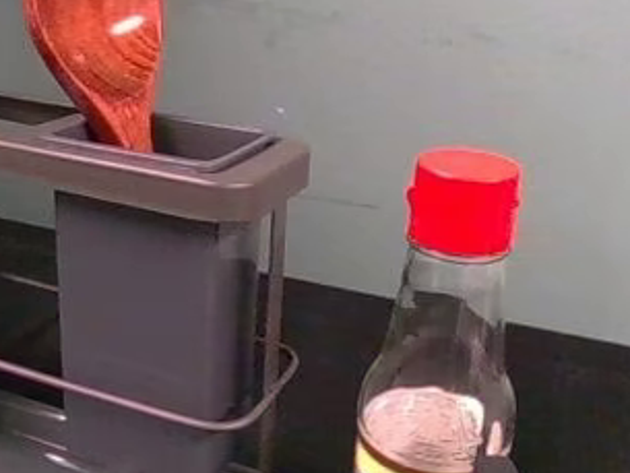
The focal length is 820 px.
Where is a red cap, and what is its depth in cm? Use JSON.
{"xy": [463, 195], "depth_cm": 20.9}
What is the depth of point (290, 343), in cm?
46.7
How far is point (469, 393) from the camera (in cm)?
21.9
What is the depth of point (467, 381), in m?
0.22
